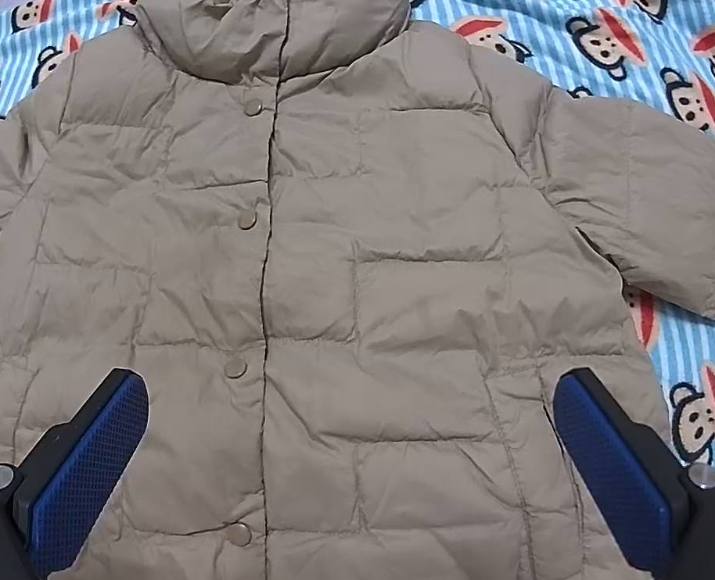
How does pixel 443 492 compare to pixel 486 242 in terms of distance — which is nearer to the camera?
pixel 443 492

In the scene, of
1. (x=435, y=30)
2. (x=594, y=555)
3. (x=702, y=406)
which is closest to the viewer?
(x=594, y=555)

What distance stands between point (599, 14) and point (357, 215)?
0.329 meters

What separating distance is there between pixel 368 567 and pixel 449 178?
0.859 feet

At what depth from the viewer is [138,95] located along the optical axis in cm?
34.6

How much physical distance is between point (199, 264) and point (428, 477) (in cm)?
19.9

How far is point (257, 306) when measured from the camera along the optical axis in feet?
0.983

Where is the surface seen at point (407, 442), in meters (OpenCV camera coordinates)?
(0.029, 0.089, 0.271)

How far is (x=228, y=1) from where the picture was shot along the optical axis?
1.120 feet

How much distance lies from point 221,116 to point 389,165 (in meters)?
0.140

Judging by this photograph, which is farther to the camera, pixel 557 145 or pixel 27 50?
pixel 27 50

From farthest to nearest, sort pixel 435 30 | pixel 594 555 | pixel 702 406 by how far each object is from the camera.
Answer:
pixel 435 30
pixel 702 406
pixel 594 555

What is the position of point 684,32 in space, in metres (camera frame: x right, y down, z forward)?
(0.357, -0.265, 0.375)

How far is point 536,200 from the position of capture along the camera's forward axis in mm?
324

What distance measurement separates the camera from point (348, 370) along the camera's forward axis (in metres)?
0.287

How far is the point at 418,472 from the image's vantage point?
264 millimetres

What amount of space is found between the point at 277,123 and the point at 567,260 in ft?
0.782

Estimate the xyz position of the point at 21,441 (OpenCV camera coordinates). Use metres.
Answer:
(-0.234, 0.114, 0.268)

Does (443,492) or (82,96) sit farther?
(82,96)

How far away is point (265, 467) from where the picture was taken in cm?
26.7

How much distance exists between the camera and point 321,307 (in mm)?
303

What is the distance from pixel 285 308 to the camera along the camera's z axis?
0.302 meters

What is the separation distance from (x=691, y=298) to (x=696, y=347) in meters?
0.044
